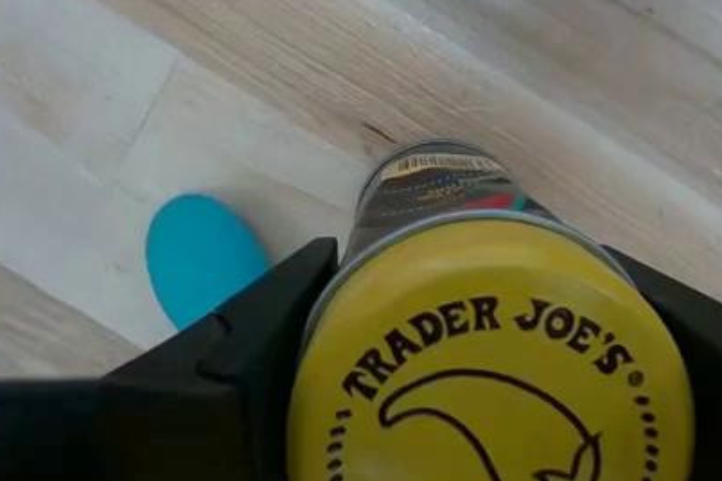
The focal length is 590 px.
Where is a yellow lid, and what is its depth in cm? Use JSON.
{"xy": [493, 374], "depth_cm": 6.4}
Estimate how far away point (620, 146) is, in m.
0.169
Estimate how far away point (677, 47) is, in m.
0.165
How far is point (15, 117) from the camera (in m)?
0.177
